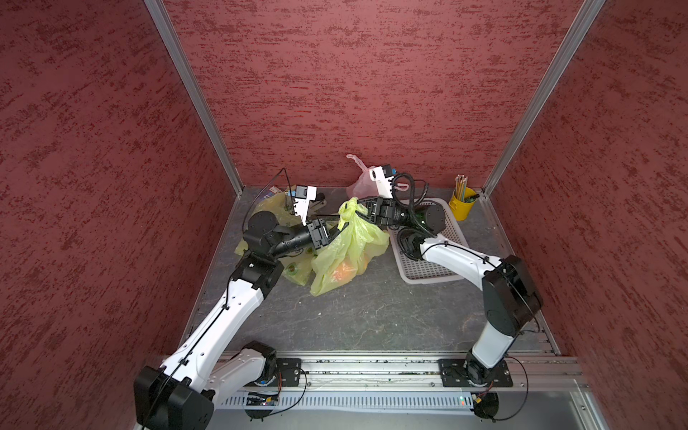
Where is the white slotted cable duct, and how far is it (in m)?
(236, 400), 0.716 m
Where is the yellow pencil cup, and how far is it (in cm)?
(462, 210), 107.1 cm
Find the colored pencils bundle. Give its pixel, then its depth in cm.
(461, 180), 102.4 cm
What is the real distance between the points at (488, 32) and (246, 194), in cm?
109.5
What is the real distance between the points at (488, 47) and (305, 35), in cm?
56.2
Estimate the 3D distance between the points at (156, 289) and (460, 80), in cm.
115.2
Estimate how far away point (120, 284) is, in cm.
62.9
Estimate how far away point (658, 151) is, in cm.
57.3
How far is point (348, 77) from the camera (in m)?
0.862
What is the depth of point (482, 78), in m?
0.874
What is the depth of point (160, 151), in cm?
75.7
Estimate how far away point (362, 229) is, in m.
0.599
